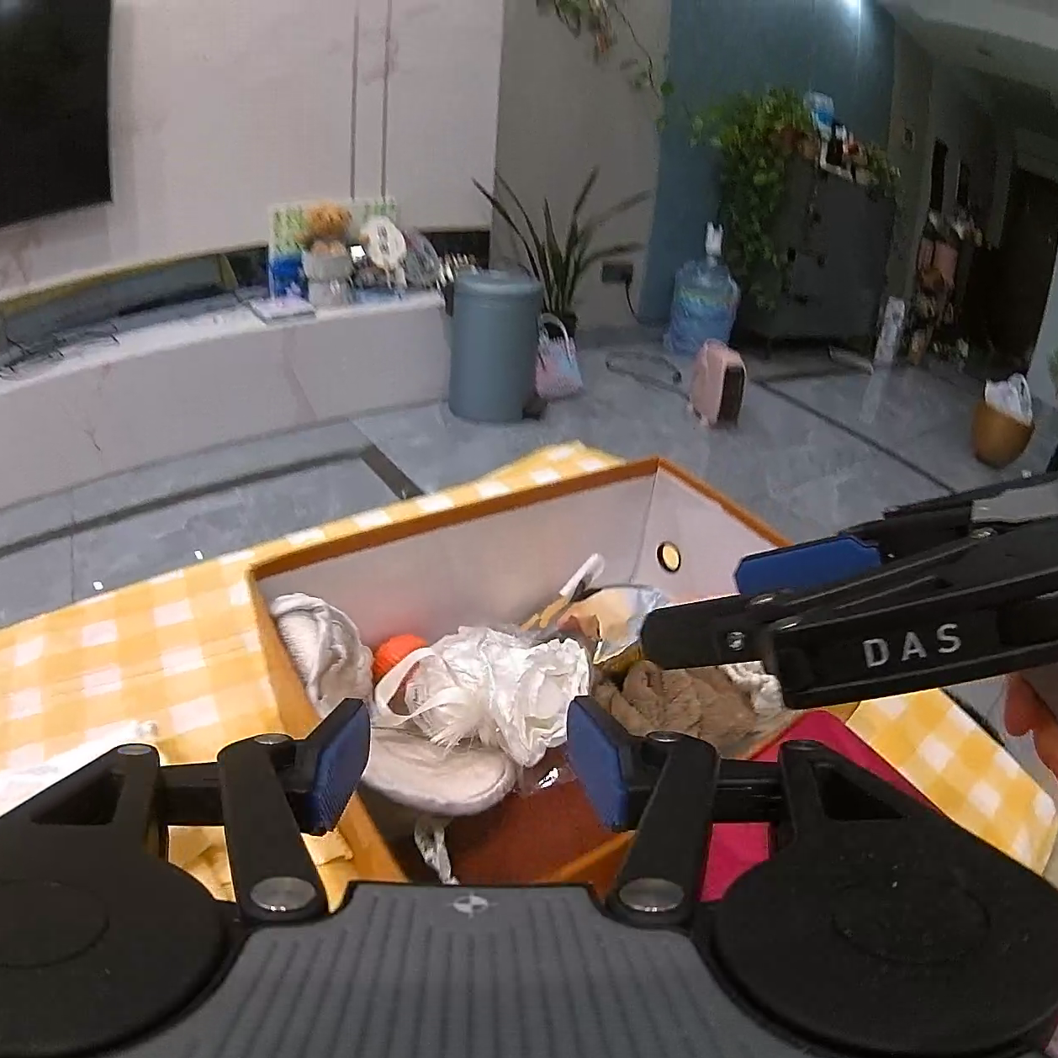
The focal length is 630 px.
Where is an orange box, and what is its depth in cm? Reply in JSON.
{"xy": [468, 539], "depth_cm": 36.7}
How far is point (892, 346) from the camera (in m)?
2.58
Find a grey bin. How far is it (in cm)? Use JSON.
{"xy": [494, 344], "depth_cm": 154.4}
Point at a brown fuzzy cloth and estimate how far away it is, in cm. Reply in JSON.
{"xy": [676, 699], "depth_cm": 32.1}
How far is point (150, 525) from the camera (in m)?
1.25
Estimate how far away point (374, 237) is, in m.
1.58
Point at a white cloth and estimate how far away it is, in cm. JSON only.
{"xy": [315, 640], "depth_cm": 27.3}
